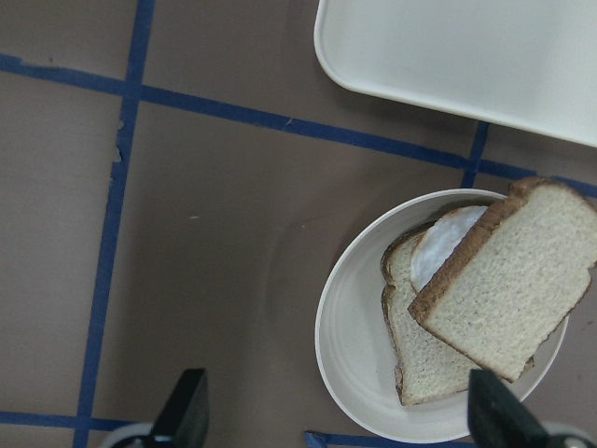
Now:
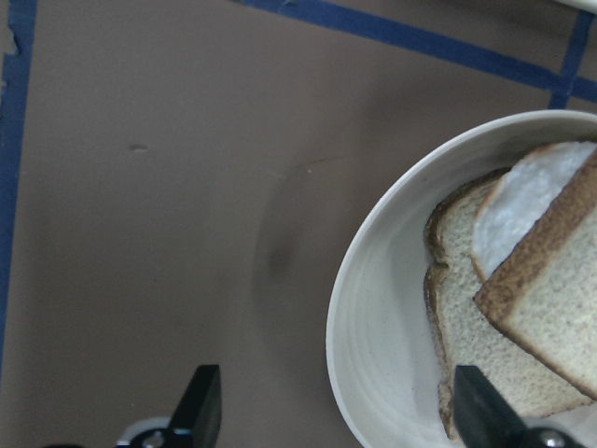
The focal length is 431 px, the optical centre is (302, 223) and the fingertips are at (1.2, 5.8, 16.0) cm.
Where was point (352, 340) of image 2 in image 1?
[333, 338]
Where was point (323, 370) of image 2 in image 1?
[313, 359]
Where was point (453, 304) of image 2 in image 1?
[400, 312]
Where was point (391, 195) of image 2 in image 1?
[357, 241]
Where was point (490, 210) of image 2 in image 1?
[420, 251]
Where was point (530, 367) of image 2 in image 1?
[455, 355]
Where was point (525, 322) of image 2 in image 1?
[439, 323]
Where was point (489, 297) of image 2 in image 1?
[416, 307]
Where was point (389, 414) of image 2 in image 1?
[360, 389]
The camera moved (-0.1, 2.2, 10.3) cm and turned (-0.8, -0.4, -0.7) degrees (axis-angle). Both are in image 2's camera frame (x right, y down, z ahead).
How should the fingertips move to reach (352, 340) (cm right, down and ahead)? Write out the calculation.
Match in image 1: (333, 338)
Lens distortion: small, but the point shifts too little to triangulate reliably
Depth by eye ≈ 20.8 cm
Right of the camera = (x − centre x) × depth ÷ focal length = (352 − 302) × 20.8 ÷ 431 = 2.4 cm
Down from the camera = (y − centre y) × depth ÷ focal length = (340 − 223) × 20.8 ÷ 431 = 5.6 cm
Offset = (right, down, depth) − fingertips = (2.4, 5.6, 20.8) − (1.2, 5.8, 16.0) = (1.2, -0.2, 4.8) cm
Between the fingers? no
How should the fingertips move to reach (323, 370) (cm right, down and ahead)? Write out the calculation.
Match in image 1: (313, 359)
Lens distortion: small
Without the rotation = (313, 359) rotated by (0.8, 0.4, 0.7) degrees = (314, 353)
Shift in y = 353 − 370 = -17 px
Pixels from centre = 353 − 223 = 130 px
Depth = (focal length × move down − pixels from centre × move ahead) ÷ shift = (431 × 2.2 − 130 × 10.3) ÷ (-17) = (948.2 − 1339) ÷ (-17) = -390.8 ÷ (-17) = 23.0 cm
Right of the camera = (x − centre x) × depth ÷ focal length = (323 − 302) × 23.0 ÷ 431 = 1.1 cm
Down from the camera = (y − centre y) × depth ÷ focal length = (370 − 223) × 23.0 ÷ 431 = 7.8 cm
Offset = (right, down, depth) − fingertips = (1.1, 7.8, 23.0) − (1.2, 5.8, 16.0) = (-0.1, 2.0, 7.0) cm
Between the fingers? no
